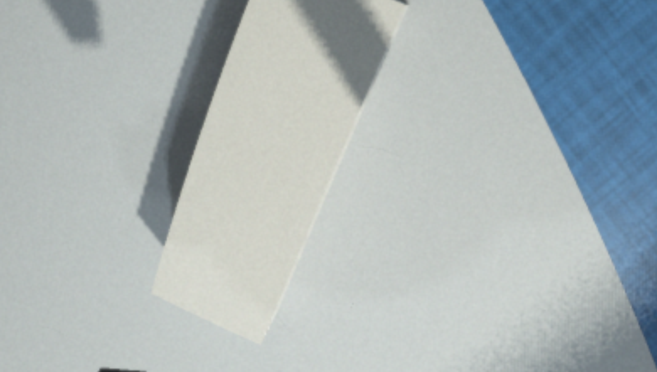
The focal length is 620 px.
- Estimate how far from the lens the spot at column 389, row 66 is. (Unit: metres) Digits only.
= 0.184
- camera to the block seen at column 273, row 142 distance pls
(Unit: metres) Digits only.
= 0.173
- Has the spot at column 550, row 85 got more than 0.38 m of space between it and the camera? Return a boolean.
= False
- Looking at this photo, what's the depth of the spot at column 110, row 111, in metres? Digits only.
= 0.204
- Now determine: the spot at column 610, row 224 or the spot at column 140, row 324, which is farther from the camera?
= spot at column 140, row 324
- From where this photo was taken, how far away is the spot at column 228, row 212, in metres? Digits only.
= 0.181
